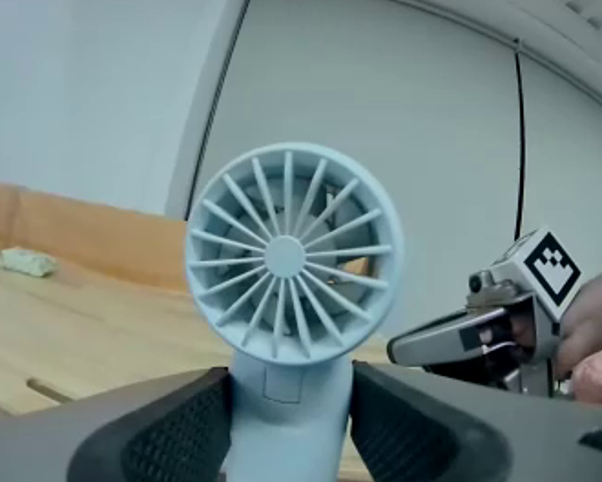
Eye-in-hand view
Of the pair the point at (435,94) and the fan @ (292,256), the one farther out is the point at (435,94).
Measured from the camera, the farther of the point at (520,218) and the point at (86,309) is the point at (520,218).
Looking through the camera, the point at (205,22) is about 103.4 cm away.
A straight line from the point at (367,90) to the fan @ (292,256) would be 146.8 cm long.
